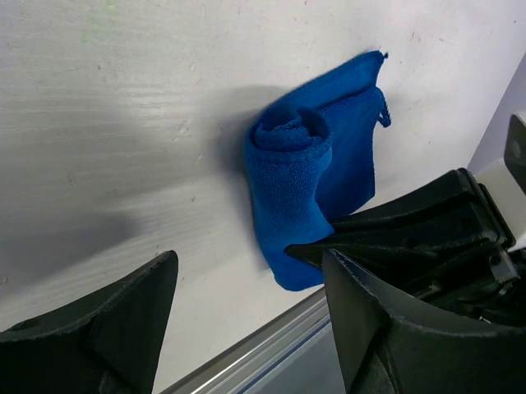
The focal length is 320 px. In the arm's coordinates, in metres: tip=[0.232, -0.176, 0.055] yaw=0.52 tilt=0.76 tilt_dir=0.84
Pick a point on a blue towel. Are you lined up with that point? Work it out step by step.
Blue towel: pixel (309, 144)
Spot straight below the gripper: (195, 206)
Offset right in the picture ≈ 0.049 m
Offset up in the picture ≈ 0.034 m
Picture right, in the arm's axes = (cos(yaw), sin(yaw)) = (cos(0.52), sin(0.52)) = (0.868, 0.497)
Picture up, in the arm's axes = (-sin(yaw), cos(yaw)) = (-0.497, 0.868)
Move = offset right × picture right + offset up × picture up = 0.049 × (0.868, 0.497) + 0.034 × (-0.497, 0.868) = (0.026, 0.054) m
Goal = tip + move = (0.232, -0.176) + (0.026, 0.054) = (0.258, -0.122) m
Length of the move = √(0.026² + 0.054²) = 0.060 m
Lined up (within 0.02 m)? 0.060 ≥ 0.02, so no
